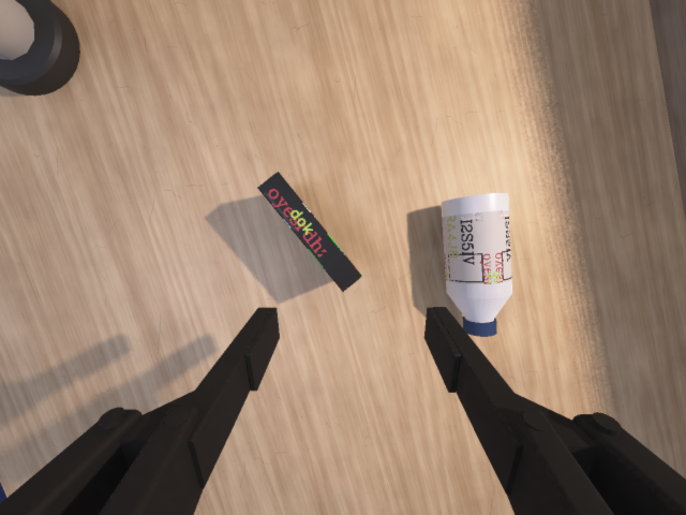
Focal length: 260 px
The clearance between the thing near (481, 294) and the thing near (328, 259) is 9 centimetres.
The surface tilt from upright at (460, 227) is 35 deg.
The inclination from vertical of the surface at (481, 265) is 68 deg.
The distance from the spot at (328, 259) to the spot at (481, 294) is 14 centimetres.
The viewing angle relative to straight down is 6 deg.
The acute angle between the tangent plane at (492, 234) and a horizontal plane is 2 deg.
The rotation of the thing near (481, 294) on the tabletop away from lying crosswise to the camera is 85 deg.
